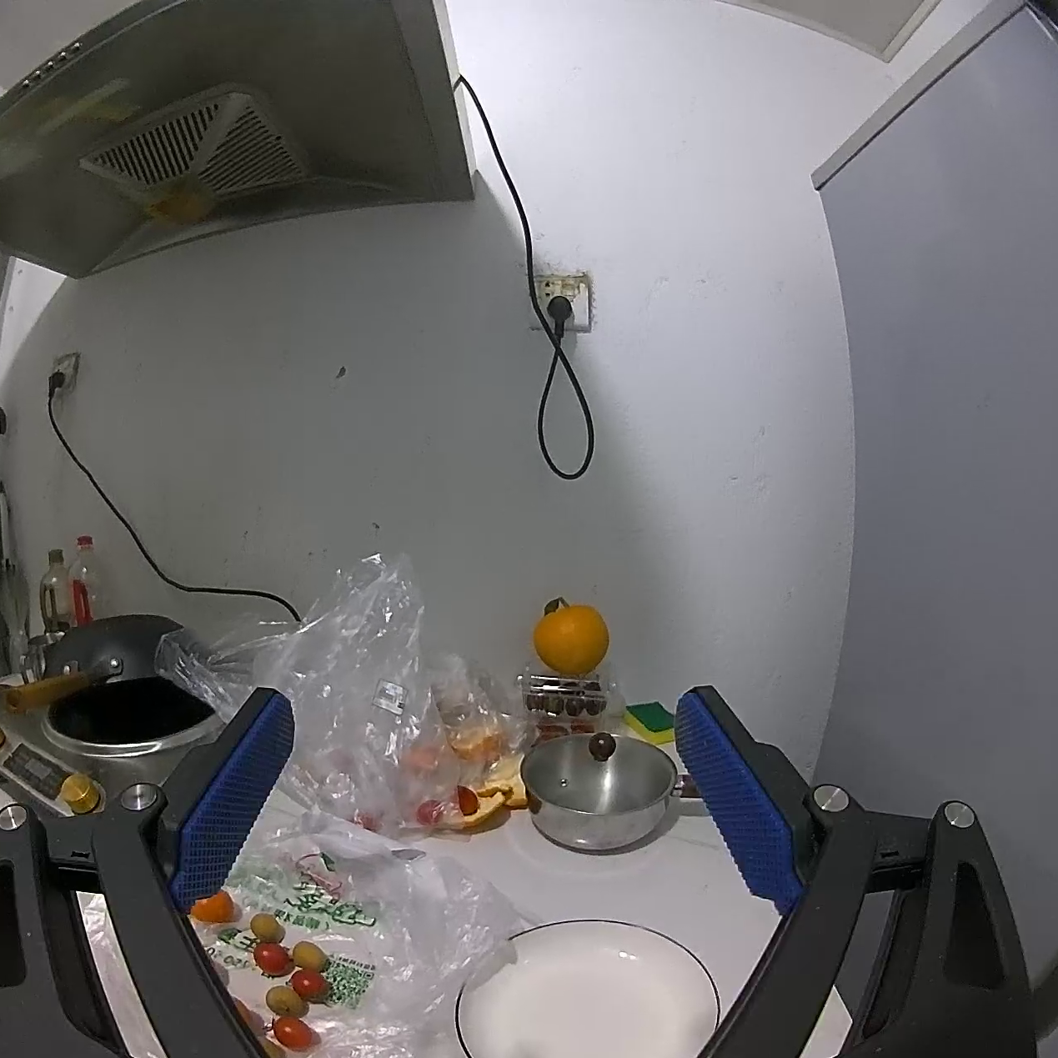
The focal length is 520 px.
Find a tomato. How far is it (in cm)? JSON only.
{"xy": [271, 957], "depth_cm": 27.2}
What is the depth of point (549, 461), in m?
0.735
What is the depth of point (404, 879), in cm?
32.9
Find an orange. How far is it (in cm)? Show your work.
Position in the image: (572, 641)
Endpoints: (540, 620), (604, 656)
Size in pixels = √((604 − 540)² + (656 − 620)²) = 73 px
Physical size ≈ 9.5 cm
Distance = focal length × physical size ÷ size in pixels = 520 × 9.5 ÷ 73 = 67.7 cm
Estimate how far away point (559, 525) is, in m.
0.744
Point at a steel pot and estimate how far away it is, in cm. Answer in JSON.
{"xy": [599, 792], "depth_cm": 52.2}
